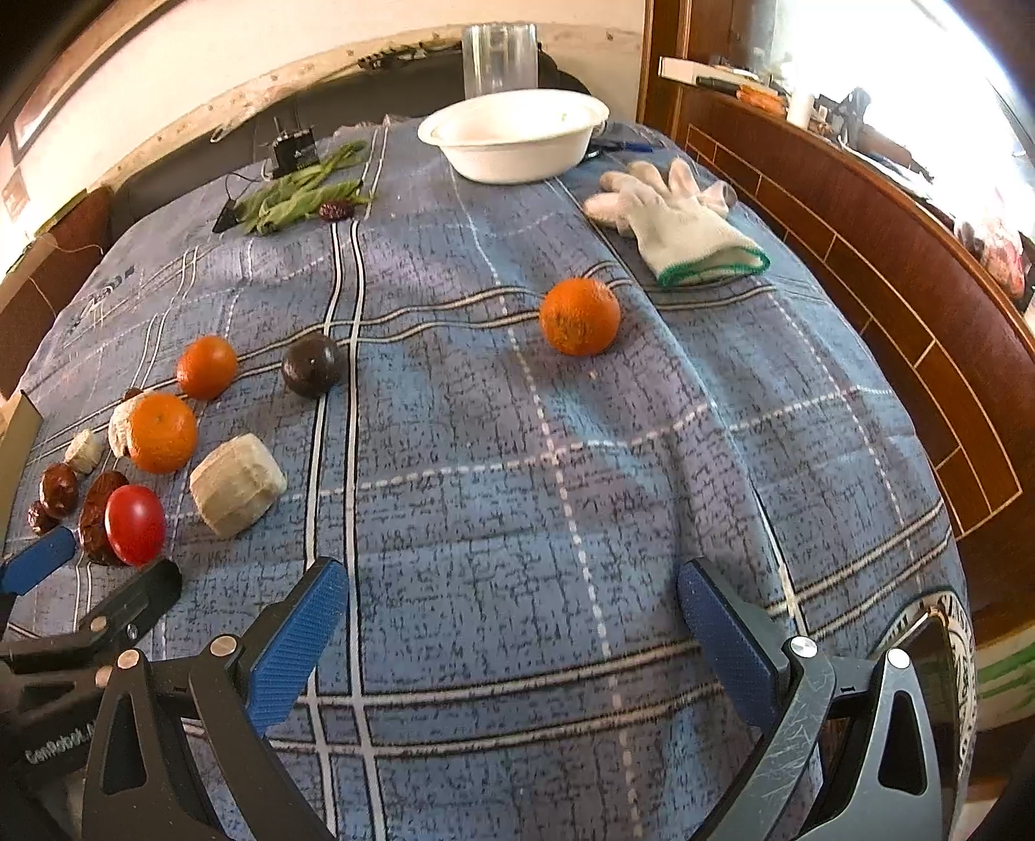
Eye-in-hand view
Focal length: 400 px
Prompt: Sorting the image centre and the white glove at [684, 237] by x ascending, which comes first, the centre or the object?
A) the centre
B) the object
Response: A) the centre

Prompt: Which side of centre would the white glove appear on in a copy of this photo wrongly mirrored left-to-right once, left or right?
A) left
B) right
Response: A) left

